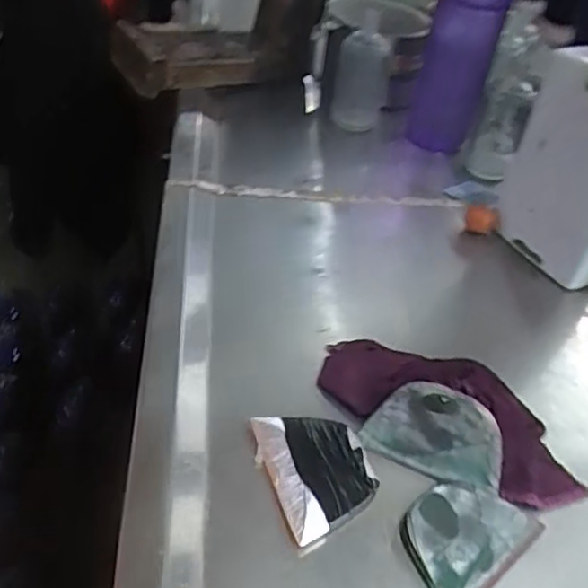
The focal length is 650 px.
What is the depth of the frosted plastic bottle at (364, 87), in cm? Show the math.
Edges: (365, 32), (350, 132)
Real span: about 11.5 cm
Span in the image = sqrt((365 - 350)^2 + (132 - 32)^2) = 101 px
Distance = focal length * real span / span in the image = 650 * 11.5 / 101 = 74.0 cm
